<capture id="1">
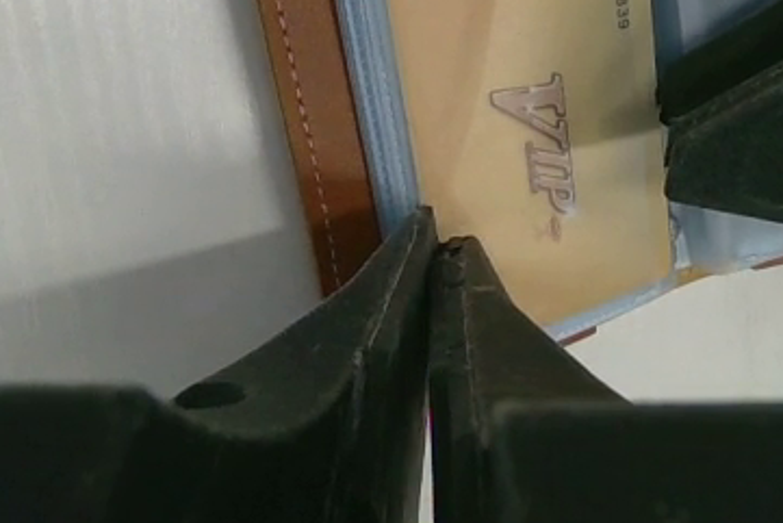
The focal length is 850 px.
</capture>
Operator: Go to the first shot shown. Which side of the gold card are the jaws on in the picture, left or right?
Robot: left
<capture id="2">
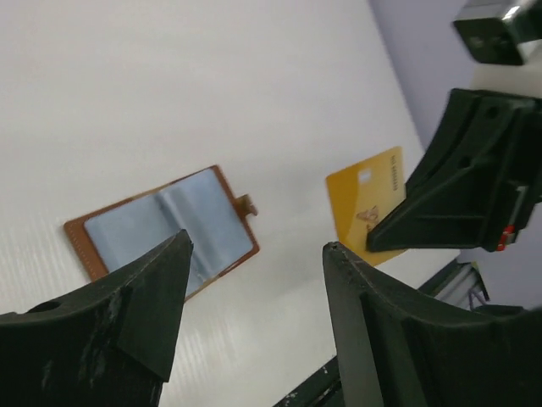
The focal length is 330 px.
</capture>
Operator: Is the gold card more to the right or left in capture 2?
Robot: right
